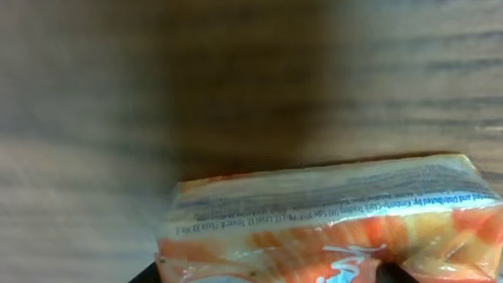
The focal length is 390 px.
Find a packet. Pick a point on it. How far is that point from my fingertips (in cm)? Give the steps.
Where the fingertips would meet: at (279, 281), depth: about 9.5 cm
Packet: at (279, 238), depth: about 8.1 cm
Forward = object depth - fingertip depth = 8.1 - 9.5 = -1.4 cm
Right of the fingertips: about 0.0 cm
Down from the fingertips: about -1.4 cm
Total distance = sqrt(forward^2 + right^2 + down^2) = sqrt((-1.4)^2 + 0.0^2 + (-1.4)^2) = 2.0 cm
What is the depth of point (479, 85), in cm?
9.2
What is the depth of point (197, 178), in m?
0.10
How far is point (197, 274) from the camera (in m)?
0.08
